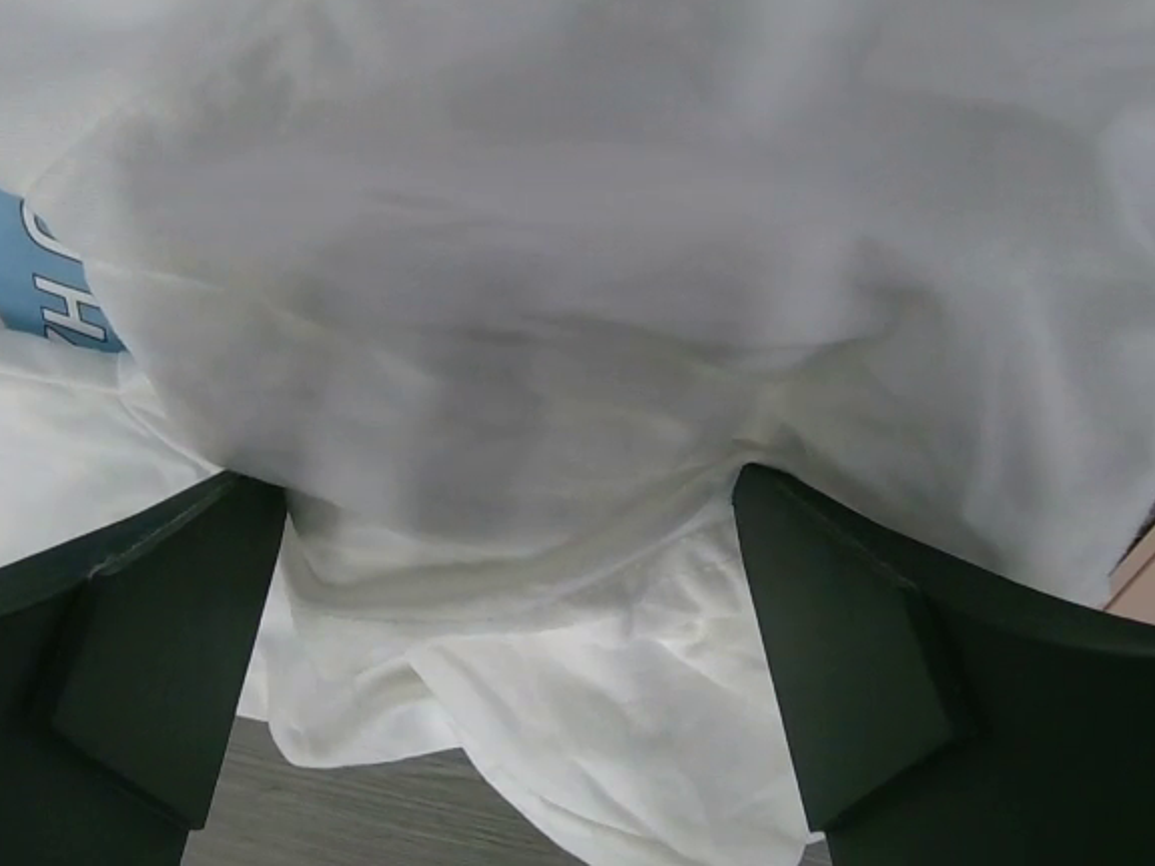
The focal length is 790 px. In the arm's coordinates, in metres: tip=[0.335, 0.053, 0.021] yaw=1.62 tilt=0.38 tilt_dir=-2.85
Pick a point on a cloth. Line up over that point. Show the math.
Cloth: at (492, 223)
Going straight down, the gripper lands at: (505, 478)
Gap right in the picture ≈ -0.001 m
Gap up in the picture ≈ 0.052 m
Picture right, in the arm's axes = (cos(yaw), sin(yaw)) = (cos(1.62), sin(1.62)) = (-0.049, 0.999)
Picture up, in the arm's axes = (-sin(yaw), cos(yaw)) = (-0.999, -0.049)
Move = gap right × picture right + gap up × picture up = -0.001 × (-0.049, 0.999) + 0.052 × (-0.999, -0.049) = (-0.052, -0.004) m
Target = tip + move = (0.335, 0.053) + (-0.052, -0.004) = (0.283, 0.049) m
Length of the move = √((-0.052)² + (-0.004)²) = 0.052 m
Lined up before moving (within 0.02 m)? 0.052 ≥ 0.02, so no
